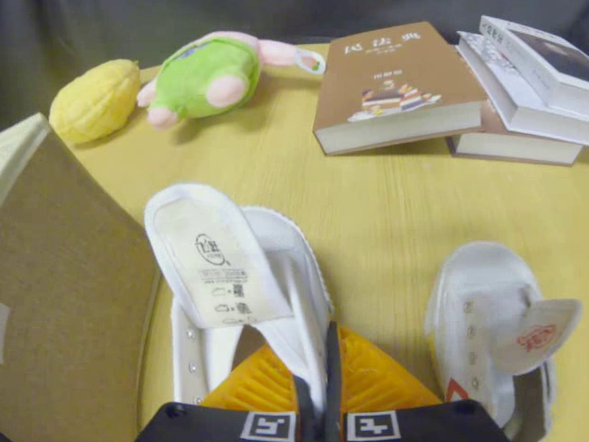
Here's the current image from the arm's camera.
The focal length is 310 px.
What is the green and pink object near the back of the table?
It is a soft plush toy.
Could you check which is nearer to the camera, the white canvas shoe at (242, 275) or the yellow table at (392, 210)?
the white canvas shoe
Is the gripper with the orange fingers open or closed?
Closed, or nearly so.
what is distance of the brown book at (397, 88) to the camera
about 27.6 cm
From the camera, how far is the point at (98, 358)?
about 16.1 cm
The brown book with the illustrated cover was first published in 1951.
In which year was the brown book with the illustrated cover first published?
The brown book was first published in 1951.
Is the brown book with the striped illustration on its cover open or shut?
The brown book is shut.
